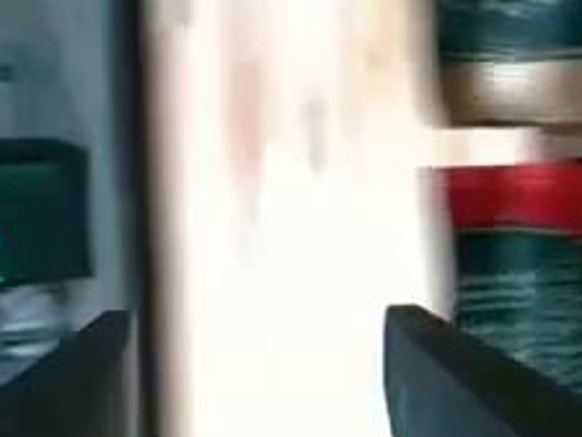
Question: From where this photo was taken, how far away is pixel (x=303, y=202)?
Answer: The camera is 337 millimetres from pixel (x=303, y=202).

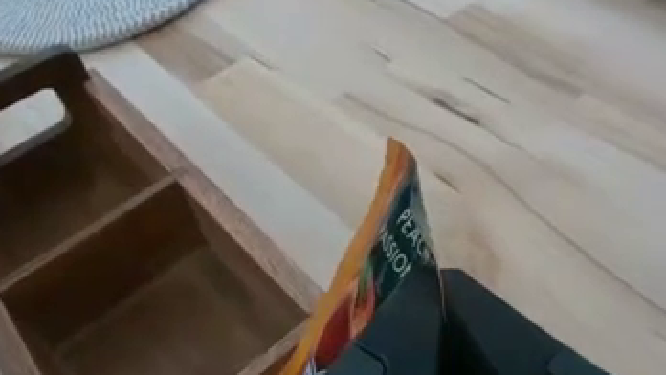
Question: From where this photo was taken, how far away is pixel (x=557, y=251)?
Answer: The camera is 230 millimetres from pixel (x=557, y=251).

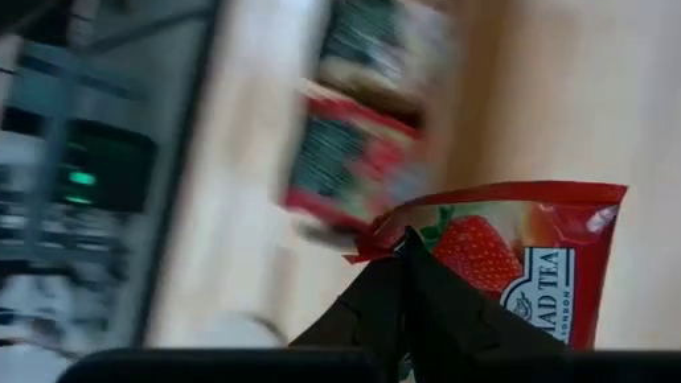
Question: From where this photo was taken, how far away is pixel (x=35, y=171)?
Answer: The camera is 2309 millimetres from pixel (x=35, y=171).

